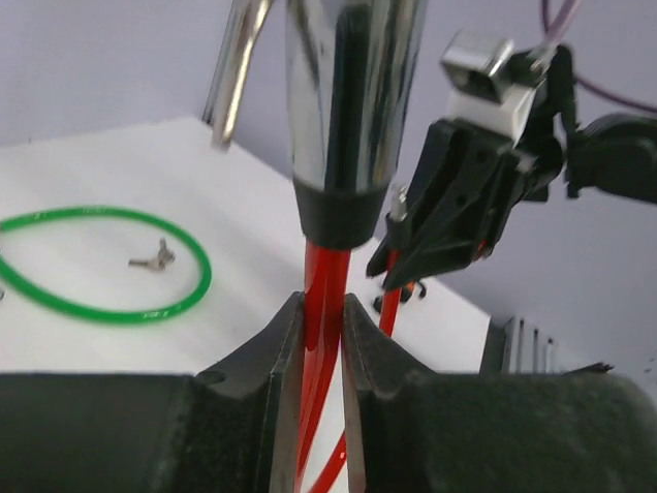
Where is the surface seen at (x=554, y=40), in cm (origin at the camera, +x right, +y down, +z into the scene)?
(16.8, -15.4, 29.7)

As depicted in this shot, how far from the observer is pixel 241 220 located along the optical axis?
0.623 metres

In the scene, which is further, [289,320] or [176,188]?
[176,188]

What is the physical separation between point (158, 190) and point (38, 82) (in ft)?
0.648

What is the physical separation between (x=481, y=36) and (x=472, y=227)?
127 mm

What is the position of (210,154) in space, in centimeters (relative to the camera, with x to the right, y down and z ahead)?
(-21.7, -16.8, 73.8)

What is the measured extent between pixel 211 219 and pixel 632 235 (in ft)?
2.139

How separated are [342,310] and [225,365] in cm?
5.1

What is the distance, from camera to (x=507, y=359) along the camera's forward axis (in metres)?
0.644

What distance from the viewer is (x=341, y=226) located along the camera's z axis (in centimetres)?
11.0

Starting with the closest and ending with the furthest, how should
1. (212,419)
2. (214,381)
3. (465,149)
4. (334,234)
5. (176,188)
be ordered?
(212,419) → (214,381) → (334,234) → (465,149) → (176,188)

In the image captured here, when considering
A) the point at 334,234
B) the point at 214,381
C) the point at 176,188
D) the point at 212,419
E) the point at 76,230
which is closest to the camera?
the point at 212,419

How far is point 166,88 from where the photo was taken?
0.725 metres

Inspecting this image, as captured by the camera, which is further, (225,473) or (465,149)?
(465,149)

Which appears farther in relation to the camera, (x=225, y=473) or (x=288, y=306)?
(x=288, y=306)

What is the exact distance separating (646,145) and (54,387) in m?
0.356

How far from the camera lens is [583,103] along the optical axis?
57.3 cm

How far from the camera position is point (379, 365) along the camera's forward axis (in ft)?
0.270

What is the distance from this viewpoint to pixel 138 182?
0.594 m

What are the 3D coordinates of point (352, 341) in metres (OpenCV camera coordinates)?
(0.006, 0.023, 0.097)

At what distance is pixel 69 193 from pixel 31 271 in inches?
5.71

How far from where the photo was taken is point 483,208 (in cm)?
28.5

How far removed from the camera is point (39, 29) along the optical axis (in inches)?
19.40
